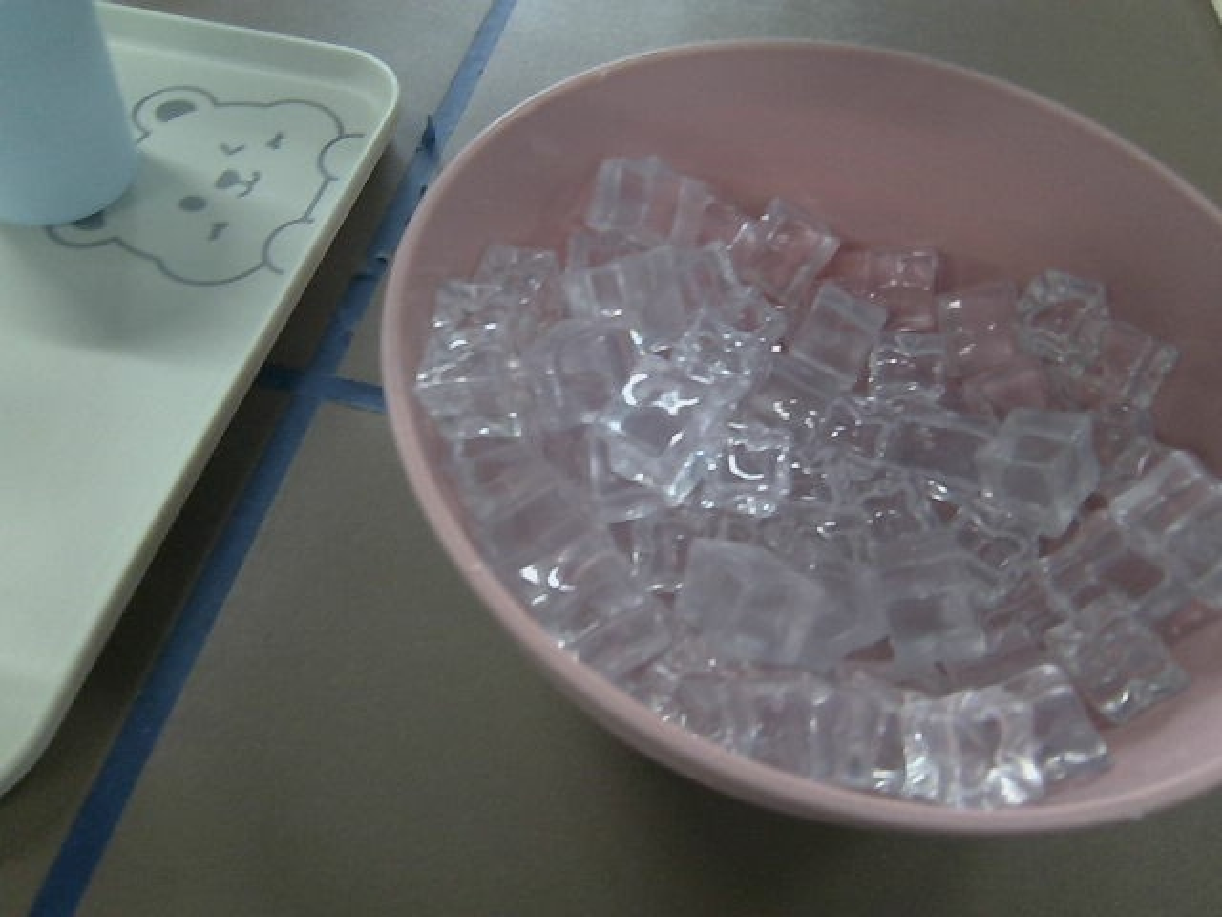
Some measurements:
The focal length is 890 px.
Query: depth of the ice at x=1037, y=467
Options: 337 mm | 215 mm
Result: 215 mm
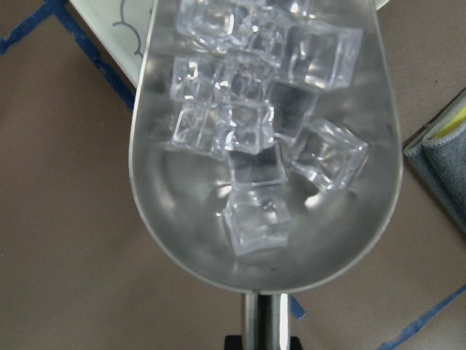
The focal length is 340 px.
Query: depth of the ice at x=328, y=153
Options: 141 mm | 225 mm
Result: 141 mm
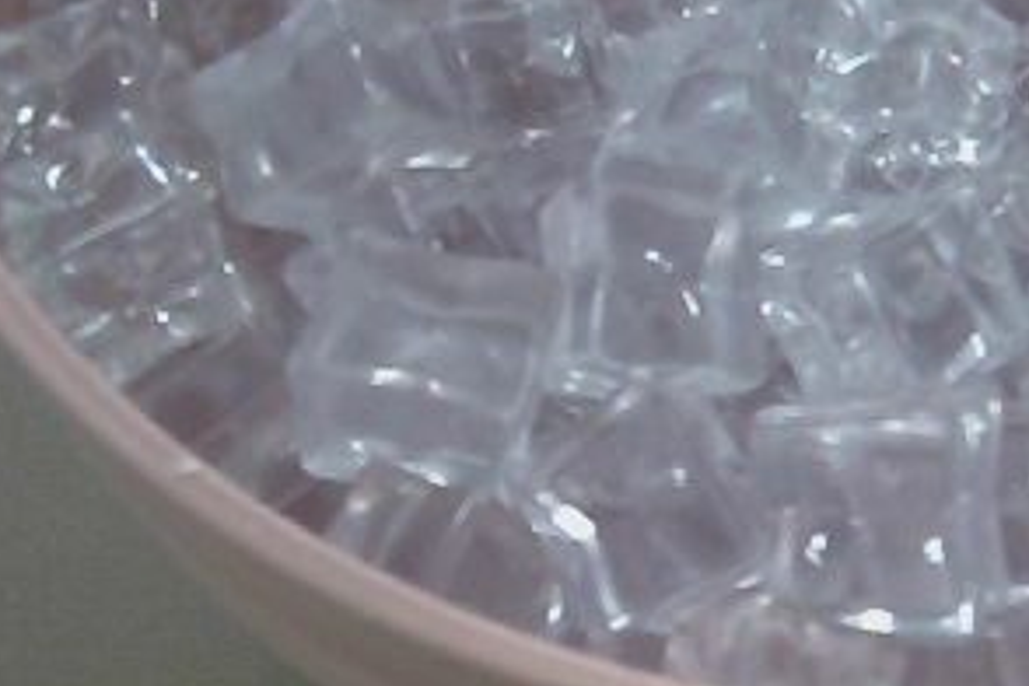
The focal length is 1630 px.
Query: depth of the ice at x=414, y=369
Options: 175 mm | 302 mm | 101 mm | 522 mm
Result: 175 mm
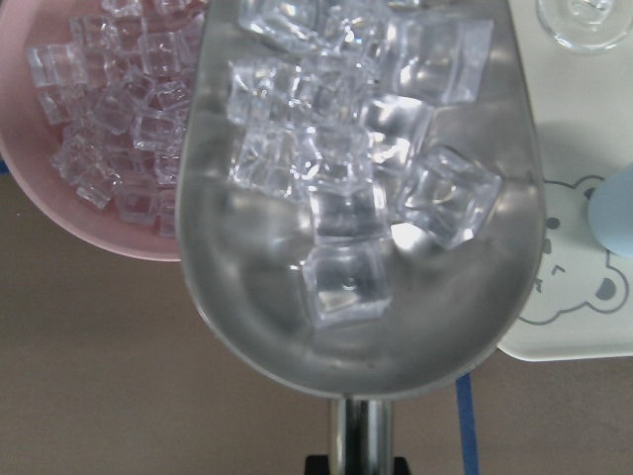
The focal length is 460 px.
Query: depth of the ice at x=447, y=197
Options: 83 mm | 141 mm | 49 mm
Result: 141 mm
